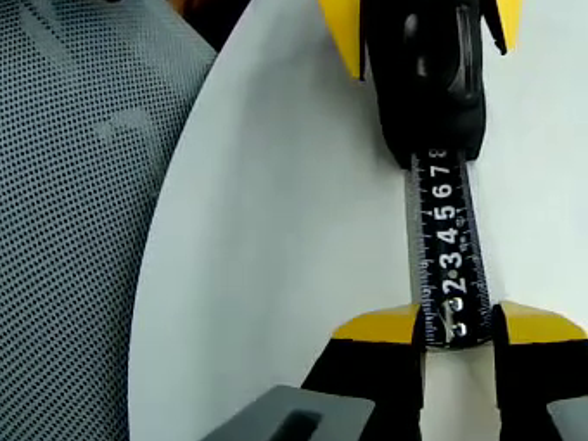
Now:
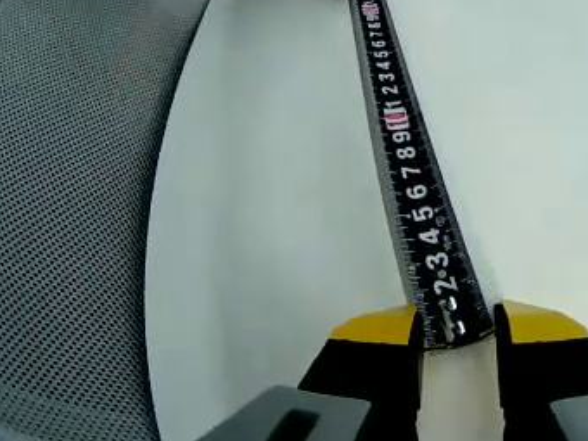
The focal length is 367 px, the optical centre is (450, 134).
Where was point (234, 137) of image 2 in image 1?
[224, 402]
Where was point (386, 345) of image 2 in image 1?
on the gripper
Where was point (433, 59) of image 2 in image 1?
hidden
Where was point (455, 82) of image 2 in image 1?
hidden
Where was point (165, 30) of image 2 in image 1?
[140, 117]
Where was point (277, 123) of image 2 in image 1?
hidden
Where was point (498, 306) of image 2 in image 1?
on the gripper
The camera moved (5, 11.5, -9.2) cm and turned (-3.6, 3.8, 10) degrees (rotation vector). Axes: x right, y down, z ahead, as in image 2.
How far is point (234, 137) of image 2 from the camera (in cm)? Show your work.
In image 1: (224, 402)
Lens distortion: too large to triangulate
Estimated depth: about 19.1 cm
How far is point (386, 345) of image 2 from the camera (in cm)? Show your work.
In image 1: it moves with the camera, so can't triangulate
Estimated depth: about 8.0 cm
